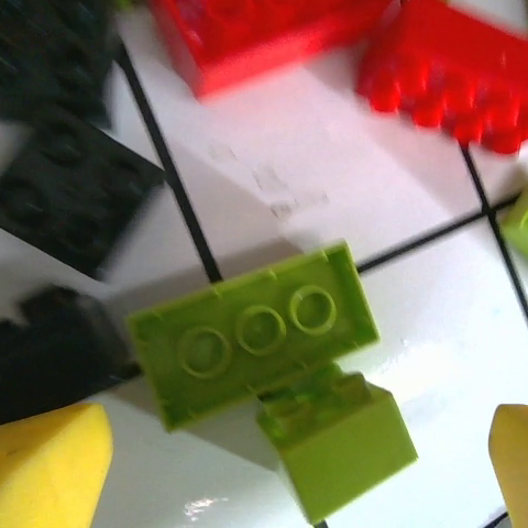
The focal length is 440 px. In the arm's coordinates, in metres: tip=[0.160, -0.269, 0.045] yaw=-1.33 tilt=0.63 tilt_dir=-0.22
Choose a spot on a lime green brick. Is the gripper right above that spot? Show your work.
Lime green brick: at (251, 330)
Spot straight below the gripper: (280, 409)
Offset right in the image ≈ -0.004 m
Offset up in the image ≈ 0.020 m
Image right, in the arm's axes = (cos(yaw), sin(yaw)) = (cos(-1.33), sin(-1.33)) = (0.238, -0.971)
Image up, in the arm's axes = (-sin(yaw), cos(yaw)) = (0.971, 0.238)
Move = offset right × image right + offset up × image up = -0.004 × (0.238, -0.971) + 0.020 × (0.971, 0.238) = (0.018, 0.009) m
Goal = tip + move = (0.160, -0.269) + (0.018, 0.009) = (0.178, -0.260) m
Length of the move = √(0.018² + 0.009²) = 0.02012 m
Lined up (within 0.02 m)? 0.02012 ≥ 0.02, so no
